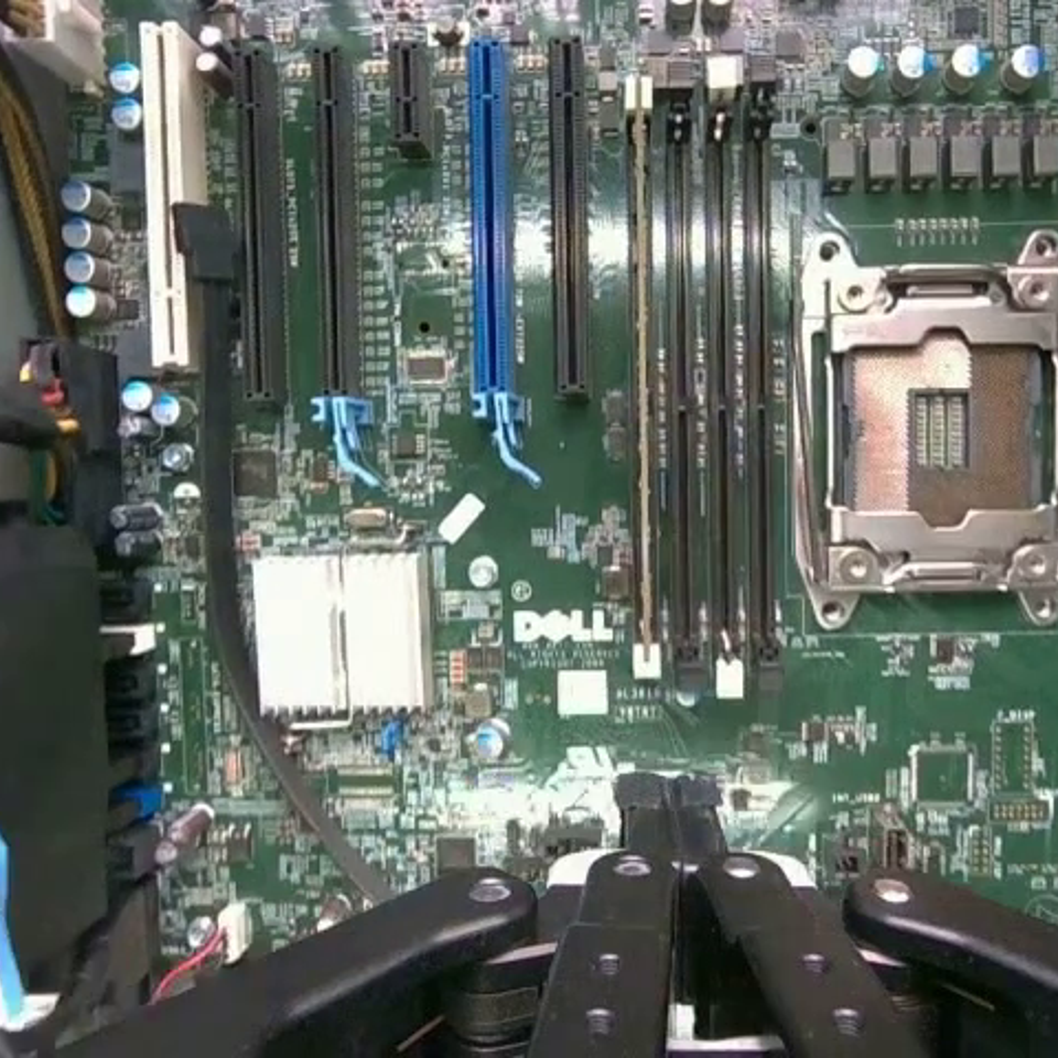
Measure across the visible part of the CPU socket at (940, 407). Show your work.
Physical span ≈ 8.4 cm
Endpoints: (939, 266), (942, 592)
Span in the image = √((942 - 939)² + (592 - 266)²) = 326 px
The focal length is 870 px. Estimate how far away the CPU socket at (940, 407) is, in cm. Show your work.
Depth = focal length · physical span / span in the image = 870 · 8.4 / 326 = 22.4 cm
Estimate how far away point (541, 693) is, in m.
0.235
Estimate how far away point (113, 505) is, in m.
0.231
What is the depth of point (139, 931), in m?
0.232
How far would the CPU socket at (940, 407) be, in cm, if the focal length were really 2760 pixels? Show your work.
Depth = focal length · physical span / span in the image = 2760 · 8.4 / 326 = 71.1 cm
